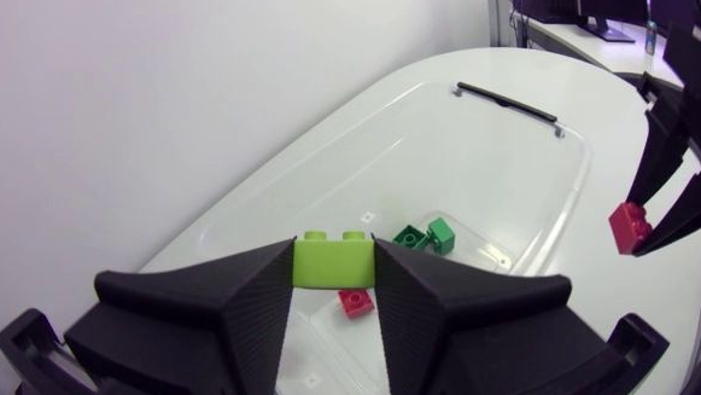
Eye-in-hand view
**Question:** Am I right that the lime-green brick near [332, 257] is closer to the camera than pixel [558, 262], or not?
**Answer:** yes

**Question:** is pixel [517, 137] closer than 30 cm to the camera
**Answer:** no

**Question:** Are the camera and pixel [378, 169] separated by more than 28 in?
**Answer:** no

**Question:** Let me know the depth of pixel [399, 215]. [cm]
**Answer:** roughly 37.8 cm

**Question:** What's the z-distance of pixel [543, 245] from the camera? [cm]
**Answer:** roughly 28.5 cm

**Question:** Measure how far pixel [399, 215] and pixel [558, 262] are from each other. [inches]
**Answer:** roughly 9.1 in

